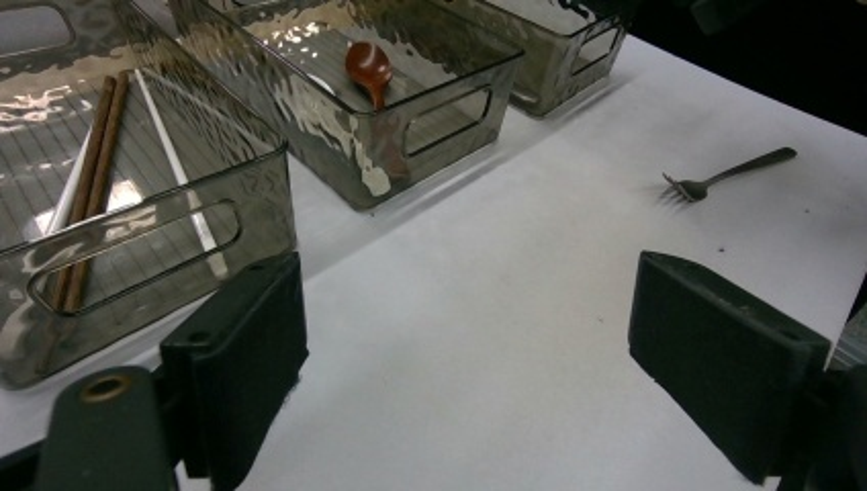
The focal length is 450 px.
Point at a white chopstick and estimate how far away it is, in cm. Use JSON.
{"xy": [215, 260], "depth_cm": 22.9}
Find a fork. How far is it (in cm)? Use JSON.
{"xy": [690, 189], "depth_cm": 35.5}
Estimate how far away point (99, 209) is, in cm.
26.4
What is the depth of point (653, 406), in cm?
23.3
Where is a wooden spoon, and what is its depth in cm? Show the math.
Pixel: (369, 66)
Opposite edges: (358, 83), (387, 61)
Apparent size = sqrt((387 - 358)**2 + (83 - 61)**2) = 36 px
True size ~ 3.2 cm
Distance = focal length * true size / apparent size = 450 * 3.2 / 36 = 40.0 cm
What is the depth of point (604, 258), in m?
0.299
